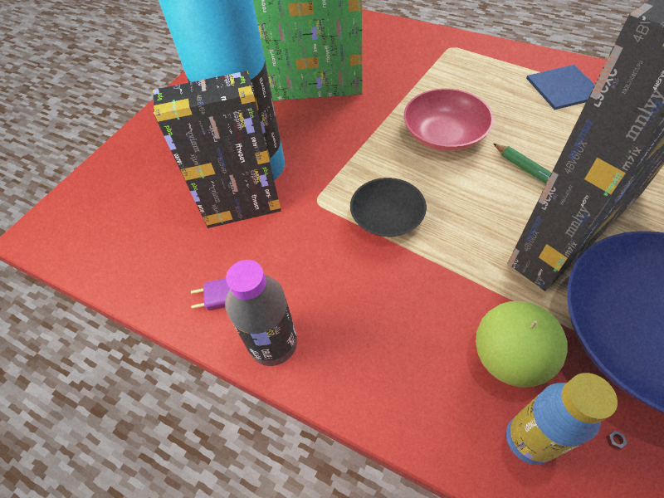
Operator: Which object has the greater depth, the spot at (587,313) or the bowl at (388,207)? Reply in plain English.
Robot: Looks like the bowl at (388,207).
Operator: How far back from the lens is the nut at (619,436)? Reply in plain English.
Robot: I'd estimate 39.9 centimetres.
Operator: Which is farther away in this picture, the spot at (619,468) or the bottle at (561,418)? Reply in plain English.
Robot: The spot at (619,468).
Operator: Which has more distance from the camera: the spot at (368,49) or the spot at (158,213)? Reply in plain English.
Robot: The more distant is the spot at (368,49).
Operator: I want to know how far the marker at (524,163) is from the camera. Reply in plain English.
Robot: Approximately 57.9 centimetres.
